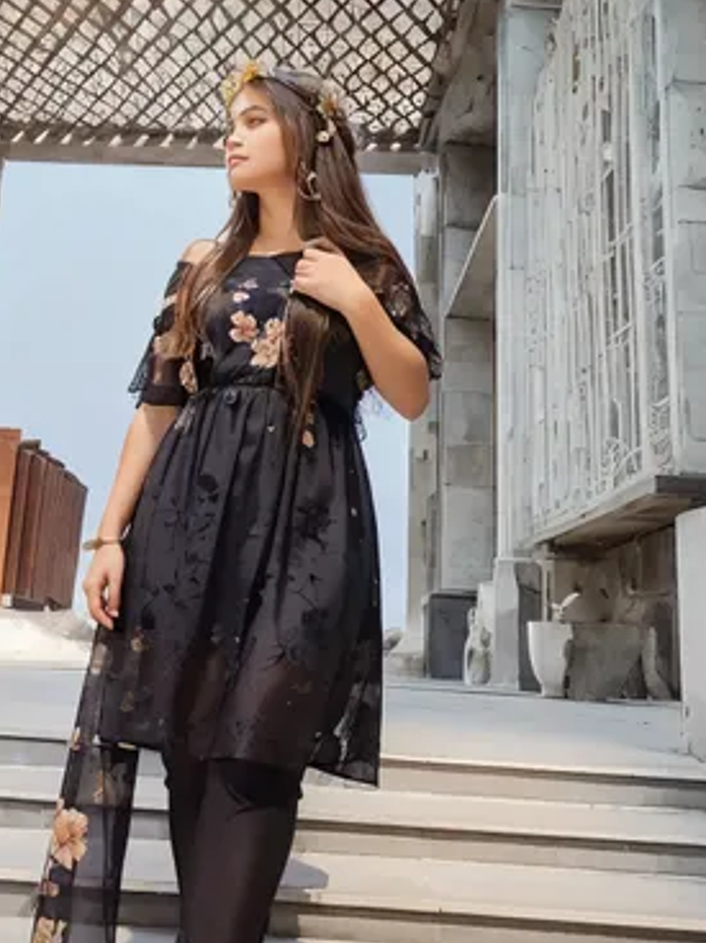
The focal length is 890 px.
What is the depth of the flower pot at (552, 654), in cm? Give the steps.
Endpoints: (549, 620), (549, 697)
Real span ≈ 38.5 cm
Apparent span = 697 − 620 = 77 px
Depth = focal length × real span ÷ apparent span = 890 × 38.5 ÷ 77 = 445.0 cm
